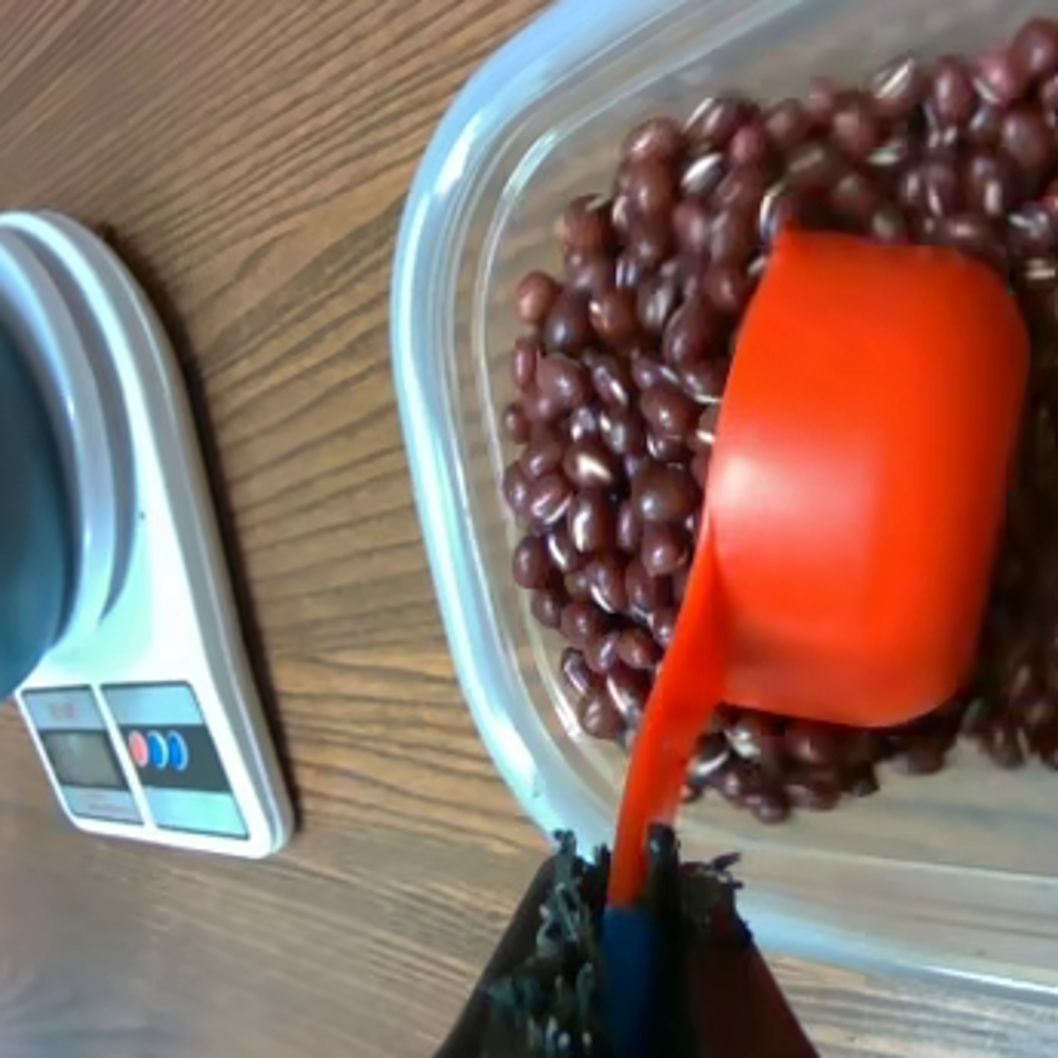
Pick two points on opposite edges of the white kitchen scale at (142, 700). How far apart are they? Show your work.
Physical span: about 21.3 cm
Edges: (18, 213), (177, 843)
Span in the image = sqrt((177 - 18)^2 + (843 - 213)^2) = 650 px
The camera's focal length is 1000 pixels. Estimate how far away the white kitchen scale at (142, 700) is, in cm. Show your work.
Depth = focal length * physical span / span in the image = 1000 * 21.3 / 650 = 32.8 cm
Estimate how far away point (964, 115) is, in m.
0.12
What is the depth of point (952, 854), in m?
0.18
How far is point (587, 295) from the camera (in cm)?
13.7
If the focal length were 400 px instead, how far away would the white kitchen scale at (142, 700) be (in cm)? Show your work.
Depth = focal length * physical span / span in the image = 400 * 21.3 / 650 = 13.1 cm
